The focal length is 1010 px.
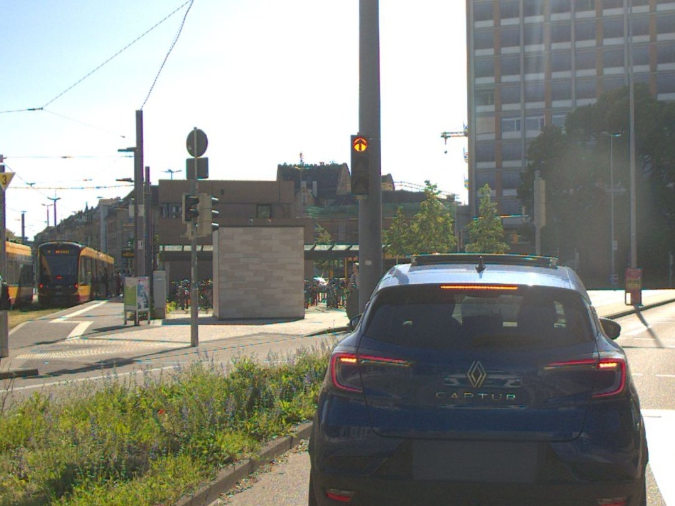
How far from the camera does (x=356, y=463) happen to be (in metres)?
4.97

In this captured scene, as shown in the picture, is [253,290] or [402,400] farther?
[253,290]

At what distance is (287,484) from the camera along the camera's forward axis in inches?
291

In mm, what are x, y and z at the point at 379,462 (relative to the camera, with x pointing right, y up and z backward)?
(208, -985, -4973)

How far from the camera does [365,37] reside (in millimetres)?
14425

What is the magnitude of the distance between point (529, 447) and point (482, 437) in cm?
26

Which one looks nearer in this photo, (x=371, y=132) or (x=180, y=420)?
(x=180, y=420)

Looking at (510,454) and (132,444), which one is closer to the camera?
(510,454)

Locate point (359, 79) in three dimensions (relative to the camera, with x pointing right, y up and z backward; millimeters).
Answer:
(316, 2348, -14474)

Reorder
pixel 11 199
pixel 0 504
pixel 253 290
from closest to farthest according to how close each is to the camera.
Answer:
pixel 0 504 < pixel 11 199 < pixel 253 290

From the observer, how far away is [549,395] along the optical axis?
486 cm

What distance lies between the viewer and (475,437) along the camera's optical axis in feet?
15.9

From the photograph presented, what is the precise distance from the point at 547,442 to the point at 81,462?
3338 mm

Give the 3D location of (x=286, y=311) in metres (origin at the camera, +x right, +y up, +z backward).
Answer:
(-1.61, -1.80, -32.74)

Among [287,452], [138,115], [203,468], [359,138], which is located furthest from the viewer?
[138,115]

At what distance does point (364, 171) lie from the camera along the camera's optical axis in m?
14.1

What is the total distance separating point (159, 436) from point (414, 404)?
12.1ft

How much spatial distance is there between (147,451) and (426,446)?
2971mm

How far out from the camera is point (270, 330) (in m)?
26.3

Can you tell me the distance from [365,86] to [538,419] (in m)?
10.1

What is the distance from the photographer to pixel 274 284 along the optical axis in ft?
107

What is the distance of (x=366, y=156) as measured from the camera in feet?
46.3

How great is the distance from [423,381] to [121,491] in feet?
7.34
